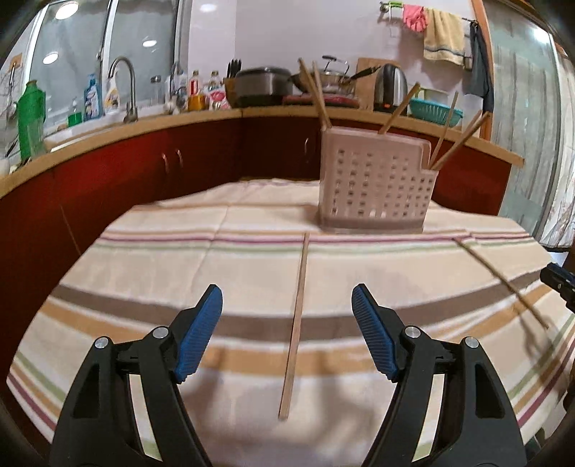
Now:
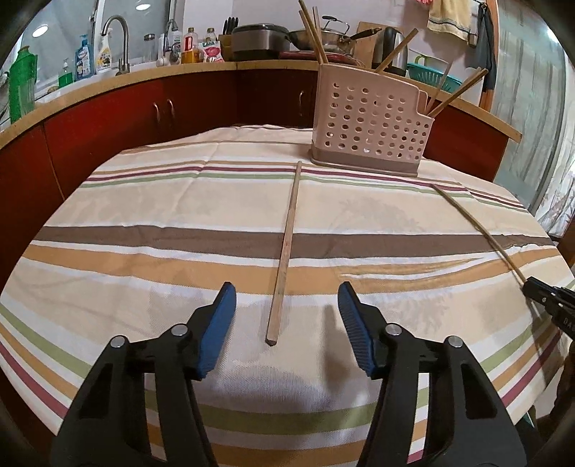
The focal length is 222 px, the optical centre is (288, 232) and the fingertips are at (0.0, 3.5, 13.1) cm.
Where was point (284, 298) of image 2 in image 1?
[295, 379]
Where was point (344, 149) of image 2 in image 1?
[350, 215]
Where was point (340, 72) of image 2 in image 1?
[344, 138]
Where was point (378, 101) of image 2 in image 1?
[382, 164]
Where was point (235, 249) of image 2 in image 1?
[247, 333]
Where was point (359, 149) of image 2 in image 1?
[365, 214]
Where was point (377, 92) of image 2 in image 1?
[381, 155]
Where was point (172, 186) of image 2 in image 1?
[185, 260]
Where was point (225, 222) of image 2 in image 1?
[237, 305]
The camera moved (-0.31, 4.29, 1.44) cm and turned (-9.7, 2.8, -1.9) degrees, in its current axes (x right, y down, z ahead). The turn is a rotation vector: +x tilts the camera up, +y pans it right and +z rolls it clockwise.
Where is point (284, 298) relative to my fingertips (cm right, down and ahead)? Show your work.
In image 1: (295, 379)
Lens distortion: too large to triangulate
Depth by eye ≈ 14.3 cm
Right of the camera ≈ -0.2 cm
Down from the camera ≈ 4.4 cm
Offset = (right, down, depth) − fingertips = (-0.2, 4.4, 14.3) − (0.0, 3.5, 13.1) = (-0.2, 0.9, 1.2) cm
Between the fingers? maybe
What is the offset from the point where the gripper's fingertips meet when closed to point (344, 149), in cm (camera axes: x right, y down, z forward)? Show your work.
In image 1: (350, 215)
Lens distortion: too large to triangulate
Depth by eye ≈ 29.1 cm
Right of the camera ≈ 7.9 cm
Down from the camera ≈ -11.7 cm
Offset = (right, down, depth) − fingertips = (7.9, -11.7, 29.1) − (0.0, 3.5, 13.1) = (7.9, -15.2, 16.0) cm
Between the fingers? no
